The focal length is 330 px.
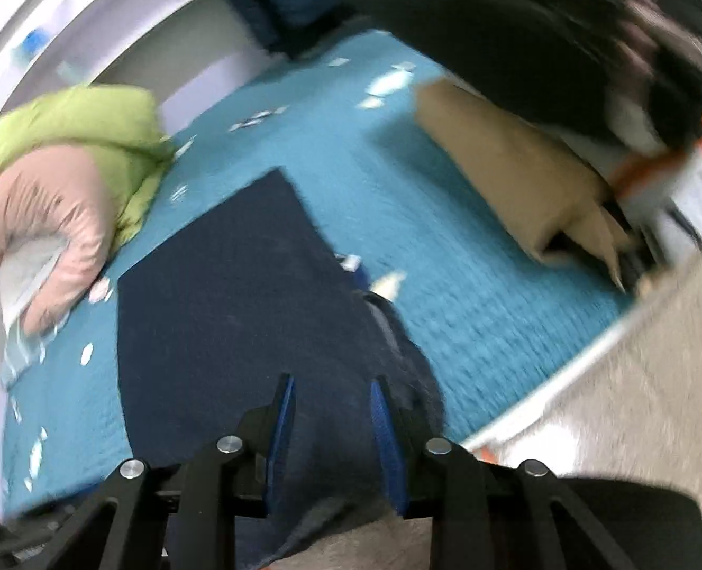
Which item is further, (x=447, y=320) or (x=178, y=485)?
(x=447, y=320)

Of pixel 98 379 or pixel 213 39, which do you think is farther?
pixel 213 39

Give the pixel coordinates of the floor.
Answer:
(646, 382)

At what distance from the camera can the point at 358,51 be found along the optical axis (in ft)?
2.389

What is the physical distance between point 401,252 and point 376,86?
423 mm

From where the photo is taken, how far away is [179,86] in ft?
2.892

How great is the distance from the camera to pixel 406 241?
32.2 centimetres

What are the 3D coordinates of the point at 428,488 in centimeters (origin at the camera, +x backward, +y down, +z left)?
(-6.4, 4.7, -1.9)

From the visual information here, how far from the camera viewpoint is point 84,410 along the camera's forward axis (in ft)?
1.240

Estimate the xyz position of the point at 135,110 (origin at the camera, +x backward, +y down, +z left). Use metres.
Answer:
(-0.615, -0.461, 0.539)

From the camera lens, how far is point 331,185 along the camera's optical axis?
423mm

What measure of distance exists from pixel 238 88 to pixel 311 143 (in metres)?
0.757

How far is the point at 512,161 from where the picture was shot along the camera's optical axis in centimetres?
22.9

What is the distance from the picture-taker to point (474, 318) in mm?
253

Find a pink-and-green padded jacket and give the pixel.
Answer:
[59, 181]

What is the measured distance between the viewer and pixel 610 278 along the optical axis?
0.704 feet

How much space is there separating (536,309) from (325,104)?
21.85 inches

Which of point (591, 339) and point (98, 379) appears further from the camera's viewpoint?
point (98, 379)

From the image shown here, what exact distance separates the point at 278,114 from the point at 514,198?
60.8 cm
